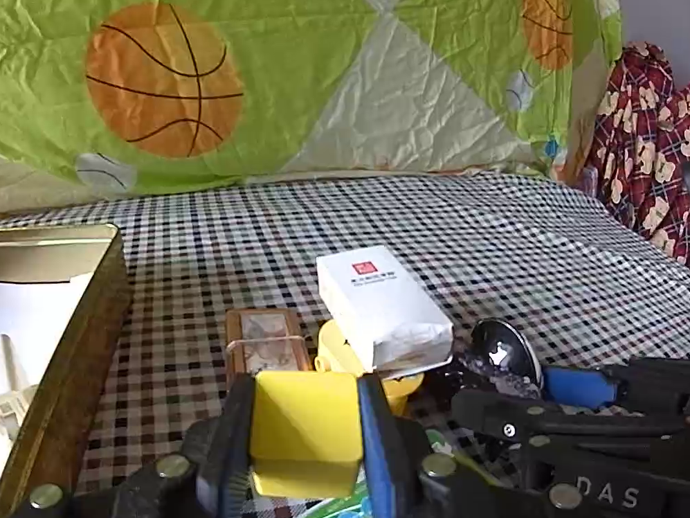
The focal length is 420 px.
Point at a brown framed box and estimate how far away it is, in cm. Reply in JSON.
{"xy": [263, 336], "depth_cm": 22.9}
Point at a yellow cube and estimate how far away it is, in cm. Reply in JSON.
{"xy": [304, 422], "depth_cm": 10.5}
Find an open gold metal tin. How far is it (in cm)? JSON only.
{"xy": [97, 305], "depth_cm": 20.6}
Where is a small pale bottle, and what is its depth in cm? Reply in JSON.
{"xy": [7, 381], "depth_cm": 14.7}
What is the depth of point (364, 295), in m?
0.196
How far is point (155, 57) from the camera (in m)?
0.339
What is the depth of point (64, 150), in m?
0.357
